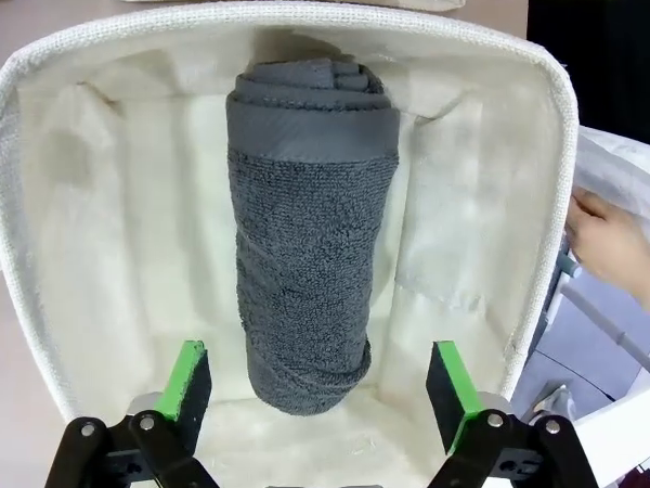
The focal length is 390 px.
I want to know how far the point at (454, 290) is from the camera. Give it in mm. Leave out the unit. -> 242
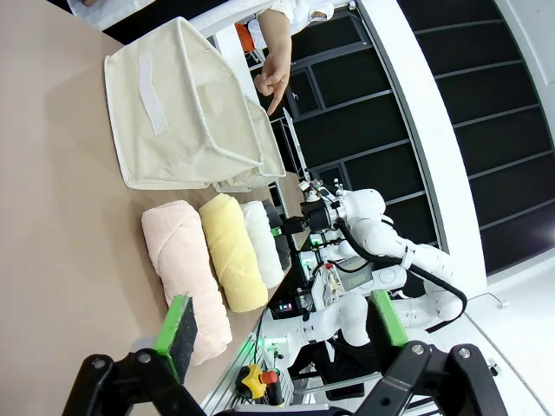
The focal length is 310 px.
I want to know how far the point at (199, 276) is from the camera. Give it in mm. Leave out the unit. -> 385
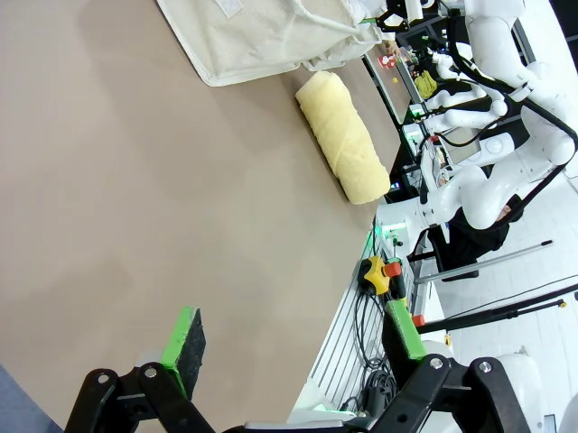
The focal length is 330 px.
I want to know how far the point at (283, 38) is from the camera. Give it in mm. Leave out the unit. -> 302
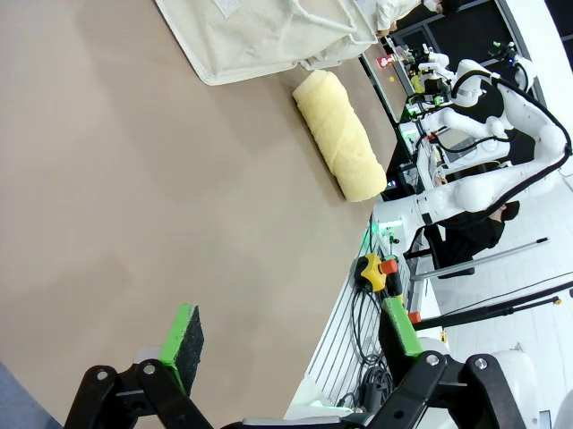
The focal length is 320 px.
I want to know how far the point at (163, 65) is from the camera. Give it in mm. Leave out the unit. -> 290
